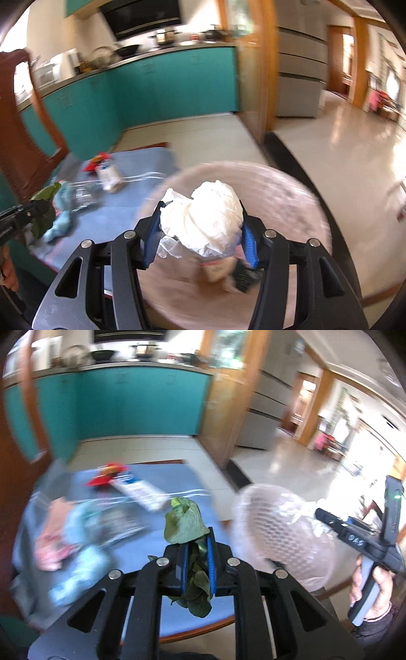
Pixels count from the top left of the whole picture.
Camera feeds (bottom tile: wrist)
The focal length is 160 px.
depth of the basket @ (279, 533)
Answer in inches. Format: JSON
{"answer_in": 17}

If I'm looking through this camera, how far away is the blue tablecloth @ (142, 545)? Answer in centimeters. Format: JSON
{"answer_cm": 24}

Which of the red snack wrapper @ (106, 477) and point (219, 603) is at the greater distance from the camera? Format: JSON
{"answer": "red snack wrapper @ (106, 477)"}

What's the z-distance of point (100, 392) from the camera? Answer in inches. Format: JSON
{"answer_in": 39}

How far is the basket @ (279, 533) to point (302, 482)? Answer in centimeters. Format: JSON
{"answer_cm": 163}

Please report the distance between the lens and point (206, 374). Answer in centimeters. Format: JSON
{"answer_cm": 121}

